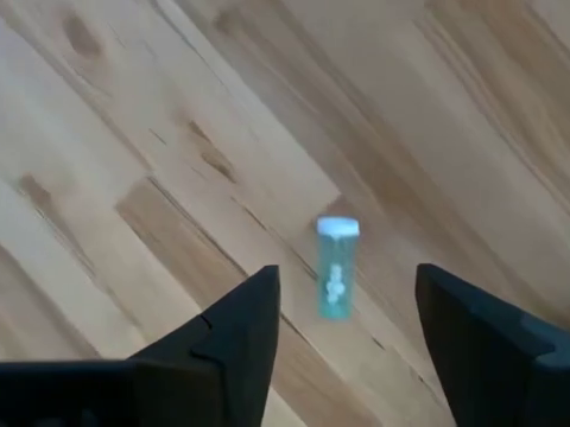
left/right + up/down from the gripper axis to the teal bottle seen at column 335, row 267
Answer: right by 0.2 centimeters / down by 7.4 centimeters
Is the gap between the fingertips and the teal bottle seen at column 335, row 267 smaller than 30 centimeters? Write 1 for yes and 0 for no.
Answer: 1
